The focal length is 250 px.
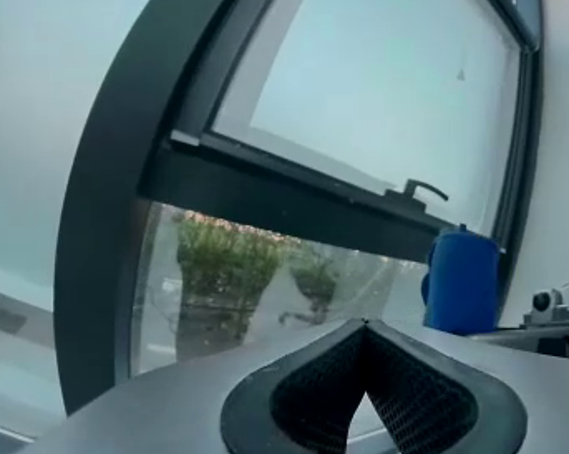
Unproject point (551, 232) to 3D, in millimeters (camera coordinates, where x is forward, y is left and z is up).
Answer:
(474, -769, -42)

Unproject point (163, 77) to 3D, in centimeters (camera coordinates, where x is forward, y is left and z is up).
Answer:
(24.2, 13.7, 15.2)

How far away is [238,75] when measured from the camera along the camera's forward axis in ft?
1.15

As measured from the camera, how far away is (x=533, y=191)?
0.54 meters

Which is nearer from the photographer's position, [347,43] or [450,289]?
[450,289]

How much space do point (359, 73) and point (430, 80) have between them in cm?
21.1

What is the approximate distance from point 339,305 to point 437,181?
1.231ft

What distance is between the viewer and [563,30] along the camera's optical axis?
0.39 m

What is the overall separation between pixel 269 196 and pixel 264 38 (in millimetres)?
256

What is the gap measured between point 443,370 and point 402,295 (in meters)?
0.61

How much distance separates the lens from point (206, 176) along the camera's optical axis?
0.33 meters

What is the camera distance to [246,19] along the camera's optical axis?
0.907 ft

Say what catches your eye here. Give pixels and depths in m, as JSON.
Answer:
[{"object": "cloth", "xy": [462, 280], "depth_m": 0.128}]

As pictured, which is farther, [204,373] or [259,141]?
[259,141]

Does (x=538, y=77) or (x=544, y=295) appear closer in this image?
(x=544, y=295)

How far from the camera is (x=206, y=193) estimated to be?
1.091ft

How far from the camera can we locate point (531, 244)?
1.744ft

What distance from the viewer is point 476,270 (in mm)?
126
